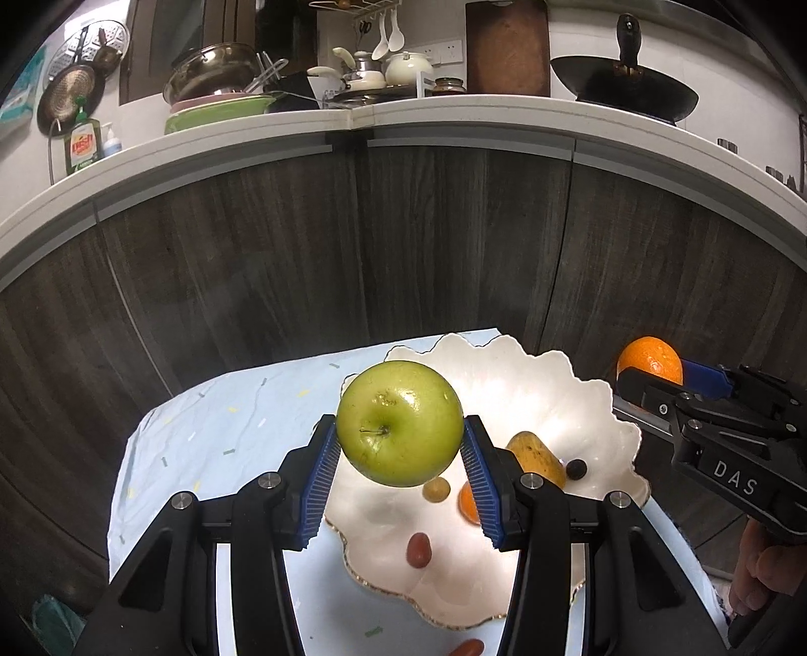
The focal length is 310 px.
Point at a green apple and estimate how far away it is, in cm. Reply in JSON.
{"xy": [399, 418], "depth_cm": 9.8}
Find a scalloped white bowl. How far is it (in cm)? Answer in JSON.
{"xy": [517, 390], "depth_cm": 31.9}
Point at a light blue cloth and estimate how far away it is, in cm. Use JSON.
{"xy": [231, 429], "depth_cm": 31.4}
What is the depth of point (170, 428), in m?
0.303
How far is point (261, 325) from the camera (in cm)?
49.8
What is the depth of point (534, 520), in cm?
6.0
